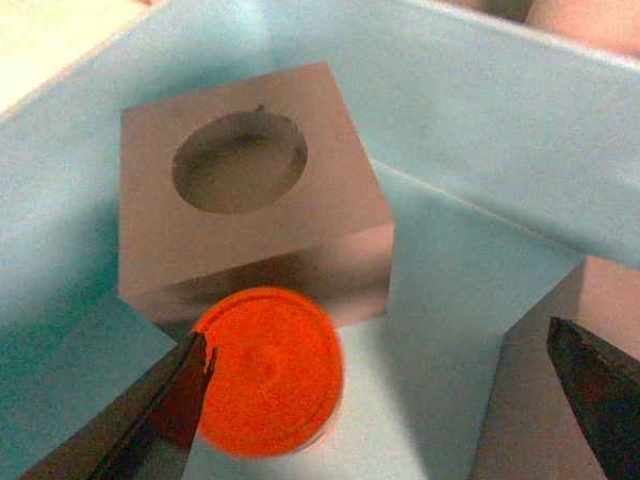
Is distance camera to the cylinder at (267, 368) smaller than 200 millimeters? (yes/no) yes
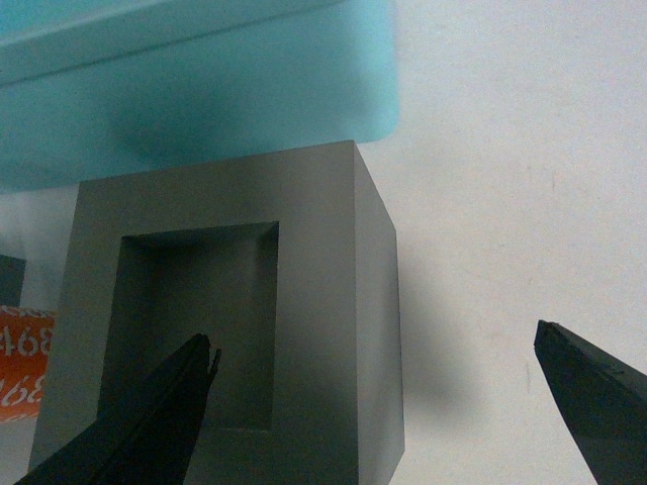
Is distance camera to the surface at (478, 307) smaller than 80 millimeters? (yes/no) no
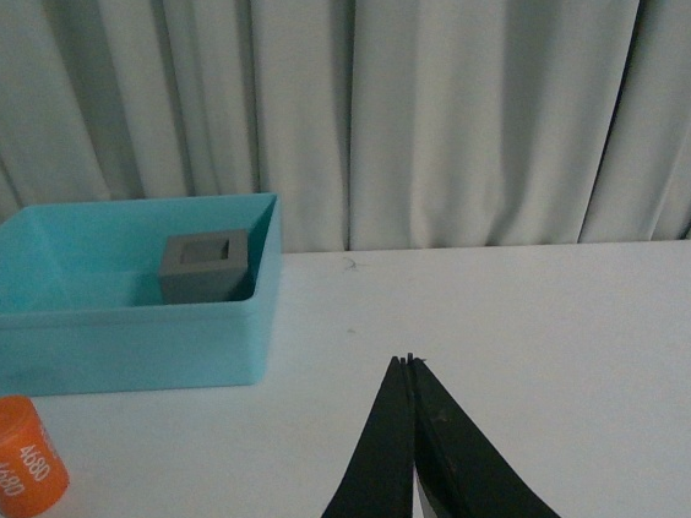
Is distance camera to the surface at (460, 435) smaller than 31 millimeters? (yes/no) no
